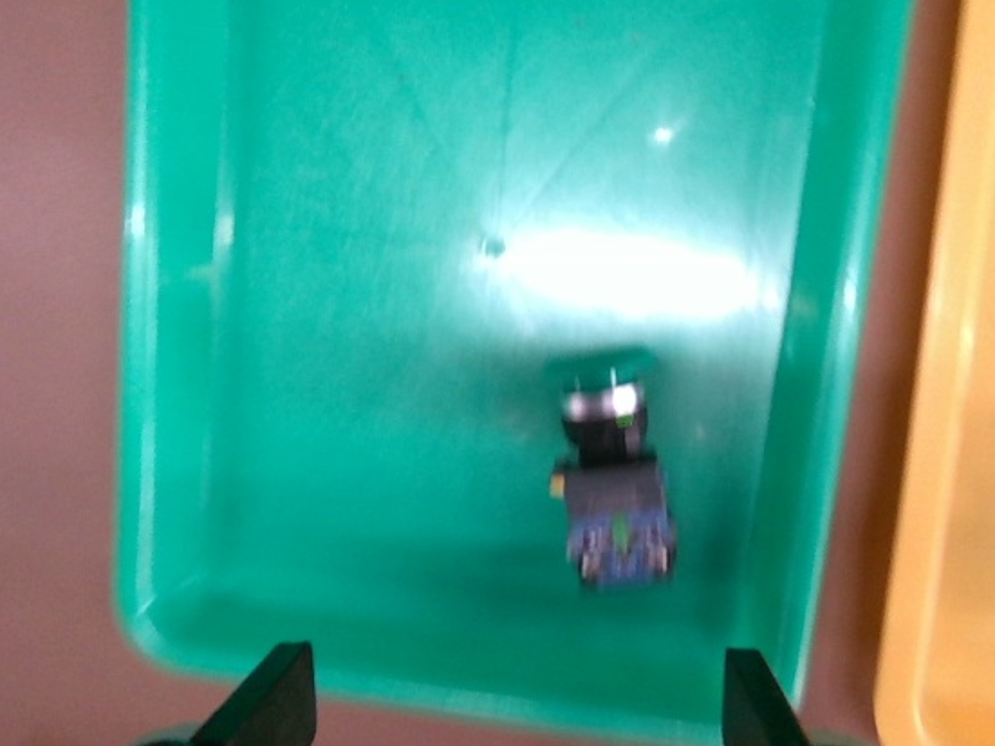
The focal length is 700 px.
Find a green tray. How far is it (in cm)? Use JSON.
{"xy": [412, 190], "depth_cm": 25.3}
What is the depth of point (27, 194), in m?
0.265
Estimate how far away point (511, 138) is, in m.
0.248
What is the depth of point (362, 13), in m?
0.247
